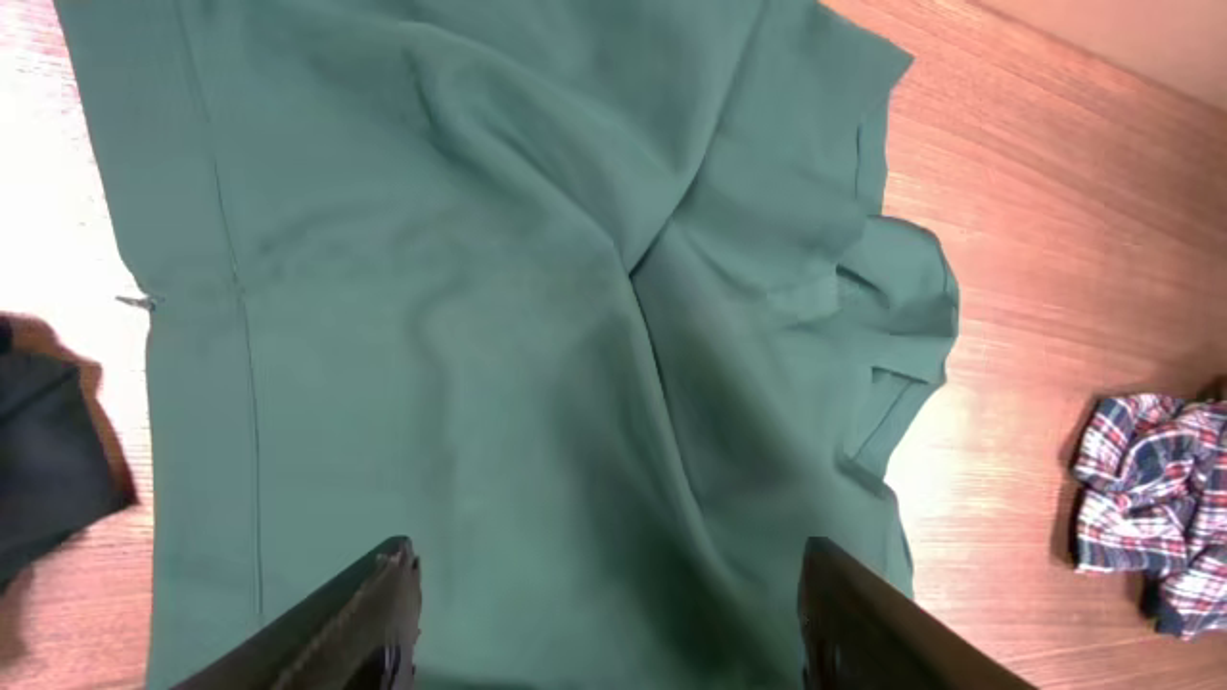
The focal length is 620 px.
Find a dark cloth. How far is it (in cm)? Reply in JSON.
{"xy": [62, 491], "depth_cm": 24.1}
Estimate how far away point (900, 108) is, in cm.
43.3
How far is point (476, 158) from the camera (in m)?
0.32
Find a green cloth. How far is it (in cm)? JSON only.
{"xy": [551, 334], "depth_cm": 33.5}
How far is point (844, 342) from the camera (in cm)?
42.1
